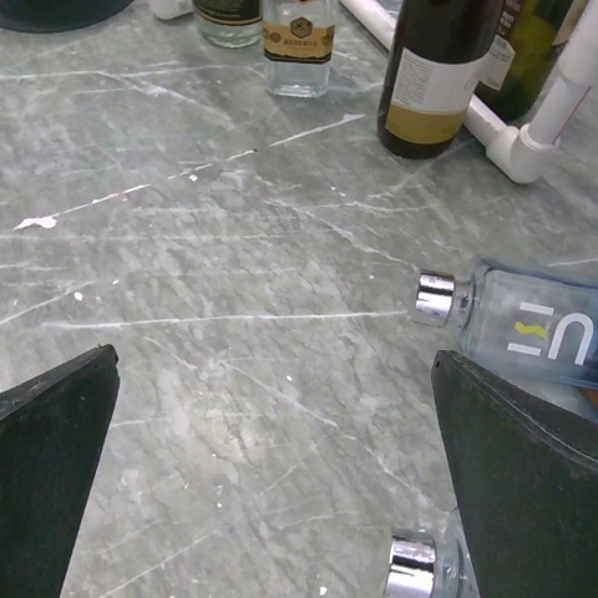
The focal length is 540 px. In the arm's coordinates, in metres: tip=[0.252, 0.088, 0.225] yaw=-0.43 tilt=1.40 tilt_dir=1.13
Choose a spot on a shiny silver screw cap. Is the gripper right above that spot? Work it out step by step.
Shiny silver screw cap: at (435, 293)
Spot straight below the gripper: (270, 504)
Error right in the picture ≈ 0.097 m
Error up in the picture ≈ 0.106 m
Picture right, in the arm's axes = (cos(yaw), sin(yaw)) = (cos(-0.43), sin(-0.43)) = (0.909, -0.417)
Picture up, in the arm's axes = (-sin(yaw), cos(yaw)) = (0.417, 0.909)
Move = error right · picture right + error up · picture up = 0.097 · (0.909, -0.417) + 0.106 · (0.417, 0.909) = (0.132, 0.056) m
Goal = tip + move = (0.252, 0.088) + (0.132, 0.056) = (0.384, 0.144) m
Distance to move = √(0.132² + 0.056²) = 0.143 m
Lined up (within 0.02 m)? 0.143 ≥ 0.02, so no
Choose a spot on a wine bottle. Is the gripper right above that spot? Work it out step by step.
Wine bottle: at (446, 28)
Spot straight below the gripper: (270, 504)
Error right in the picture ≈ 0.118 m
Error up in the picture ≈ 0.299 m
Picture right, in the arm's axes = (cos(yaw), sin(yaw)) = (cos(-0.43), sin(-0.43)) = (0.909, -0.417)
Picture up, in the arm's axes = (-sin(yaw), cos(yaw)) = (0.417, 0.909)
Move = error right · picture right + error up · picture up = 0.118 · (0.909, -0.417) + 0.299 · (0.417, 0.909) = (0.232, 0.223) m
Goal = tip + move = (0.252, 0.088) + (0.232, 0.223) = (0.484, 0.311) m
Distance to move = √(0.232² + 0.223²) = 0.322 m
Lined up (within 0.02 m)? 0.322 ≥ 0.02, so no
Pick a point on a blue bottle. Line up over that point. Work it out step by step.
Blue bottle: at (556, 329)
Spot straight below the gripper: (270, 504)
Error right in the picture ≈ 0.160 m
Error up in the picture ≈ 0.079 m
Picture right, in the arm's axes = (cos(yaw), sin(yaw)) = (cos(-0.43), sin(-0.43)) = (0.909, -0.417)
Picture up, in the arm's axes = (-sin(yaw), cos(yaw)) = (0.417, 0.909)
Move = error right · picture right + error up · picture up = 0.160 · (0.909, -0.417) + 0.079 · (0.417, 0.909) = (0.178, 0.005) m
Goal = tip + move = (0.252, 0.088) + (0.178, 0.005) = (0.430, 0.093) m
Distance to move = √(0.178² + 0.005²) = 0.178 m
Lined up to begin with (within 0.02 m)? 0.178 ≥ 0.02, so no
